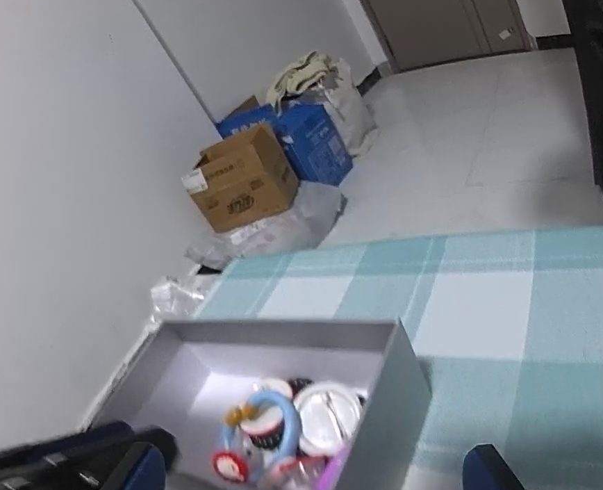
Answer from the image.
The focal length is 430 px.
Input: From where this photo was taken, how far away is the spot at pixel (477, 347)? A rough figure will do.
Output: about 23cm
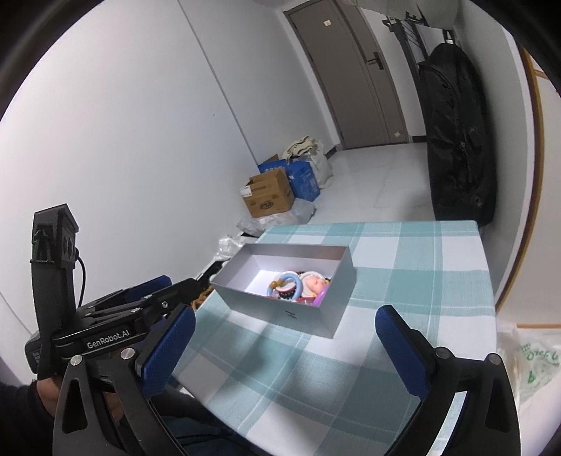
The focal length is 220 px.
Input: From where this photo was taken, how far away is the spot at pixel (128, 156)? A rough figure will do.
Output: about 78cm
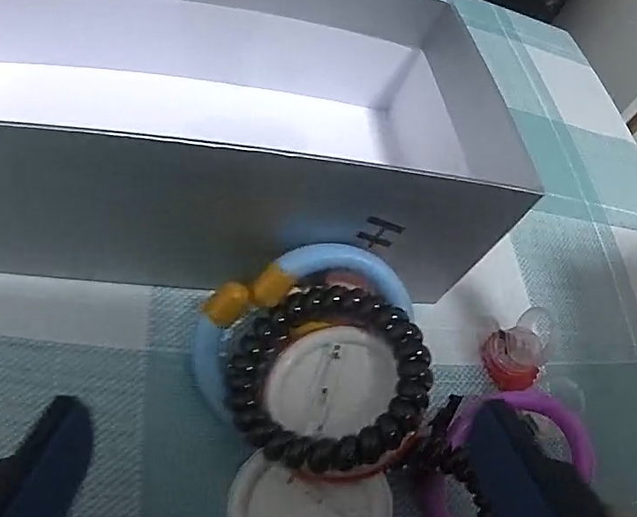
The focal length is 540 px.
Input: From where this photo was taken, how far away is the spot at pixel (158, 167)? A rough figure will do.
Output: about 11cm
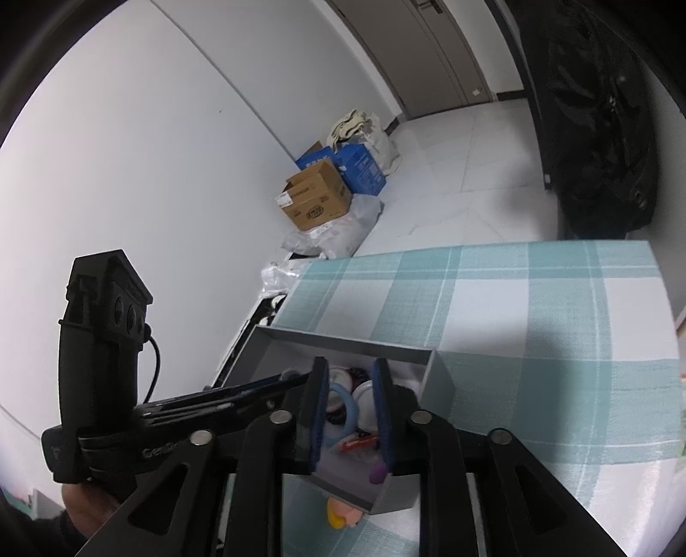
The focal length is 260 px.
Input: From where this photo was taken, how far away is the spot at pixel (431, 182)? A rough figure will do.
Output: about 115cm
